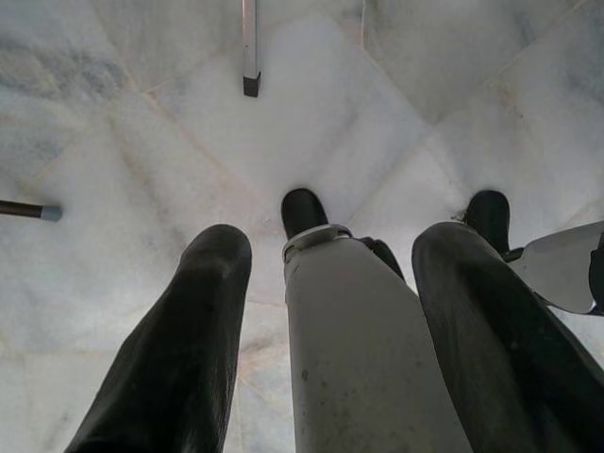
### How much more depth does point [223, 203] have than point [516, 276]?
52.0 centimeters

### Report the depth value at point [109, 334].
62.9 centimeters

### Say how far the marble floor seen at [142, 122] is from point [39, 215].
21.1 centimeters

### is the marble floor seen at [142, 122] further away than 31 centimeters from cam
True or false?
True

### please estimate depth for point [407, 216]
60.8 centimeters

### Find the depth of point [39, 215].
57.1 centimeters

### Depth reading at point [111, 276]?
61.4 centimeters

